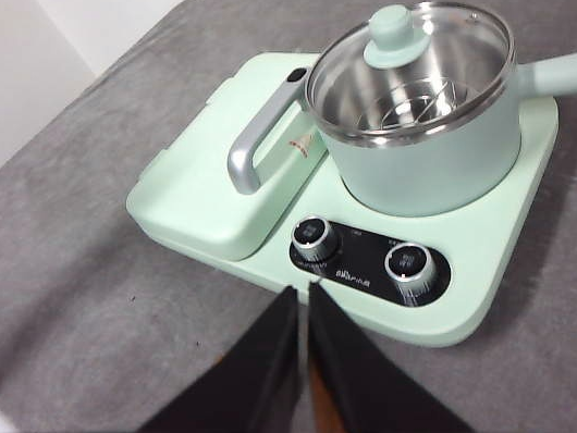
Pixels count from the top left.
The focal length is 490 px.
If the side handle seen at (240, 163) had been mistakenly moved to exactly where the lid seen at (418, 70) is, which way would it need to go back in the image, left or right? Left
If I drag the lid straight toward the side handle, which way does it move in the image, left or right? Left
